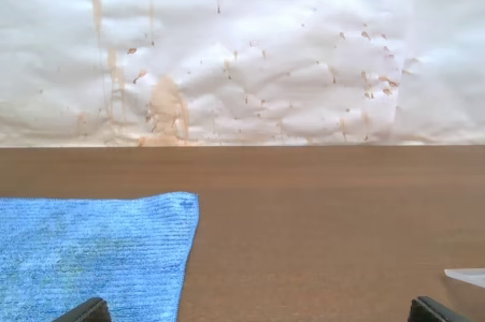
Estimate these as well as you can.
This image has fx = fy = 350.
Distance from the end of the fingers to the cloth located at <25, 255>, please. 34.8 cm
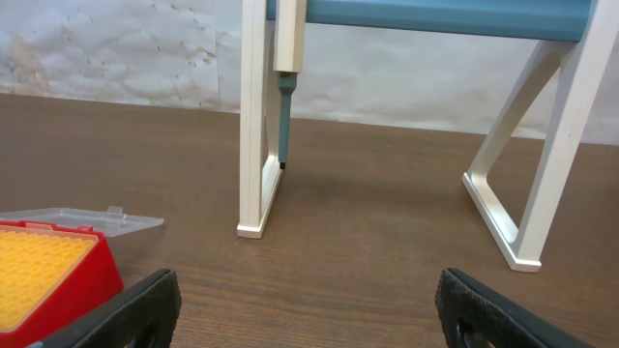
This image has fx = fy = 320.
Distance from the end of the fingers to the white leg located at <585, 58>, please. 28.5 cm
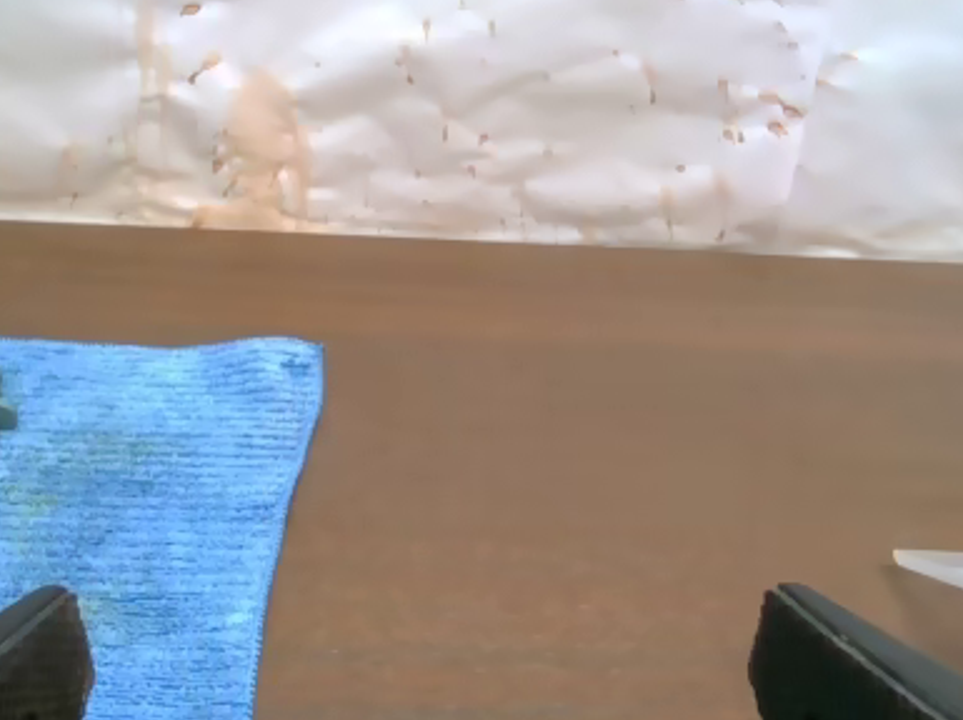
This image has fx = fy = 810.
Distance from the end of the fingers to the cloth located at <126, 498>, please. 28.3 cm
